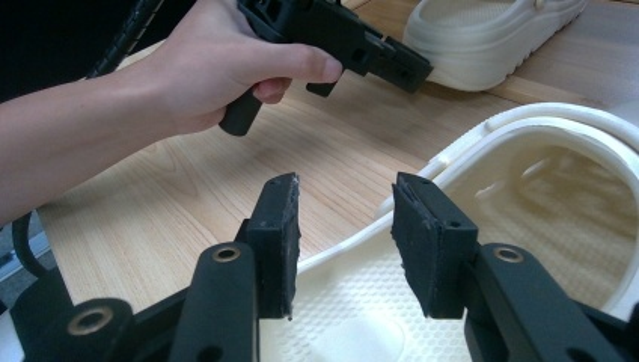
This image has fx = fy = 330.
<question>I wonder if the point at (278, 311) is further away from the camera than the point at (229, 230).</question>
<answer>No</answer>
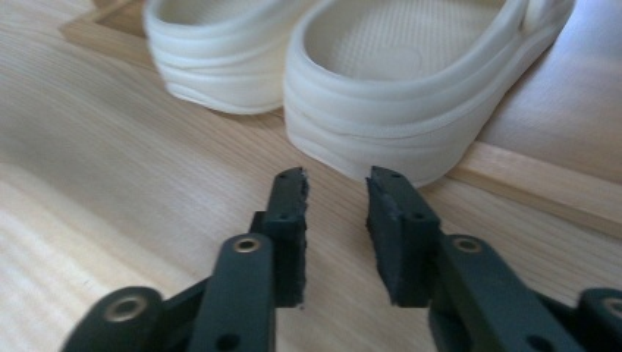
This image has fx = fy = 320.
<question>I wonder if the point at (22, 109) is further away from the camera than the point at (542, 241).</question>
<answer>Yes</answer>
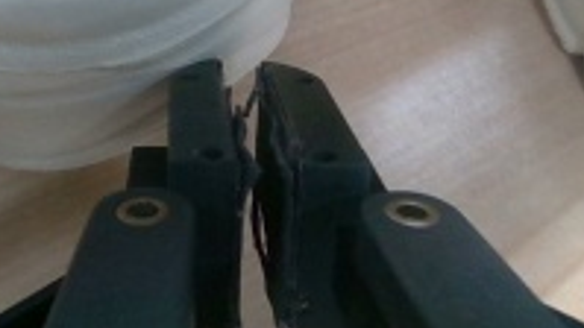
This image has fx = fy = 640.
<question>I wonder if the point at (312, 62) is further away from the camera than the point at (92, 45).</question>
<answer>Yes</answer>
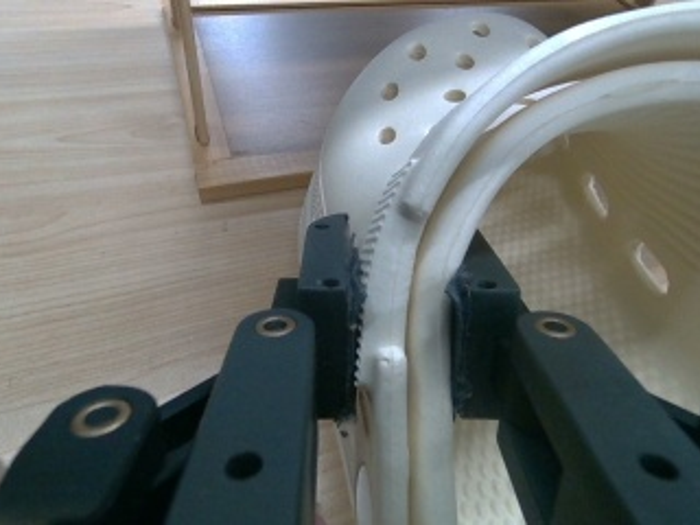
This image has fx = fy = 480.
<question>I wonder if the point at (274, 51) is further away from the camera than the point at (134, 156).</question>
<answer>Yes</answer>
